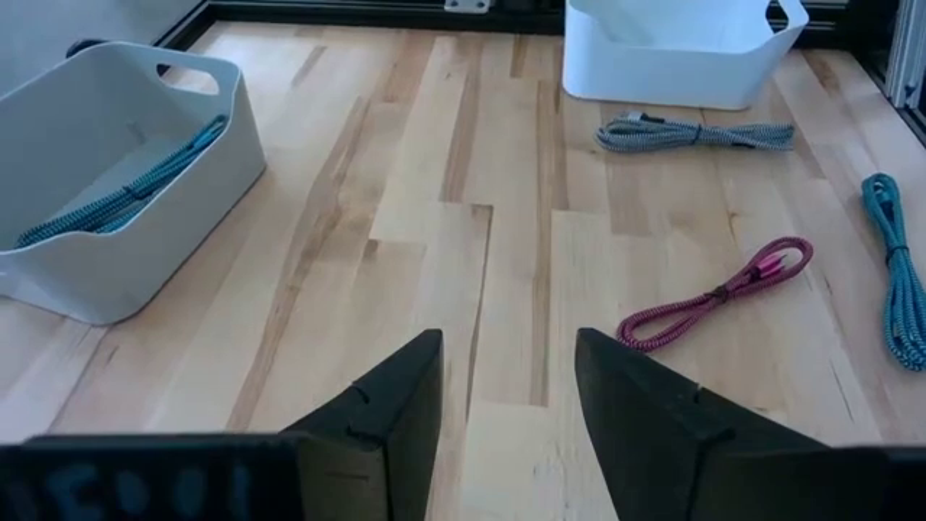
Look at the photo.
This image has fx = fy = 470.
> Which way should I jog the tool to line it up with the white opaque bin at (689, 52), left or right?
right
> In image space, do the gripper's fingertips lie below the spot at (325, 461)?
no
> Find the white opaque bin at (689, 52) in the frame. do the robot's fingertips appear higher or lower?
lower
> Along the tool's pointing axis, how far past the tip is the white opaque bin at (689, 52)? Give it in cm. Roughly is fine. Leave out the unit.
34
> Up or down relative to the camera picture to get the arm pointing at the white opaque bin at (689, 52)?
up
